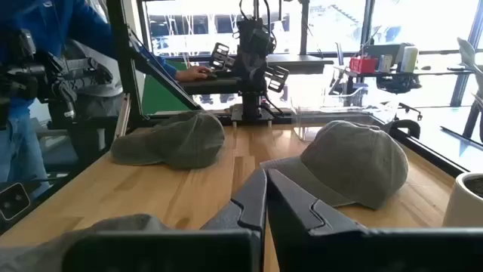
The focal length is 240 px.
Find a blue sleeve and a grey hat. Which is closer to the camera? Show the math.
Blue sleeve: at (89, 30), depth ≈ 74.8 cm
Grey hat: at (183, 142), depth ≈ 51.0 cm
Depths: 51.0 < 74.8
Closer to the camera: grey hat
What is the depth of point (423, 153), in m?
0.530
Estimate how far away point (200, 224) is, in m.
0.351
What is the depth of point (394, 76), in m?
2.407
